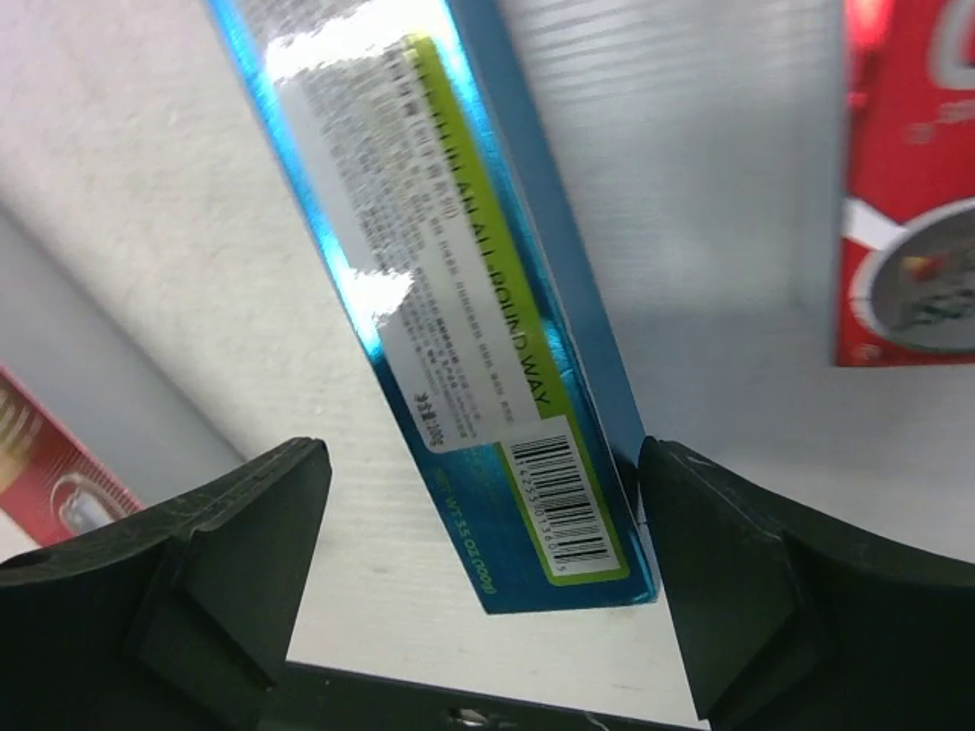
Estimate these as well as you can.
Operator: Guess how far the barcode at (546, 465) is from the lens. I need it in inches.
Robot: 5.1 in
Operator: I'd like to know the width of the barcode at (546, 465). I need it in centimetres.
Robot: 1.6 cm
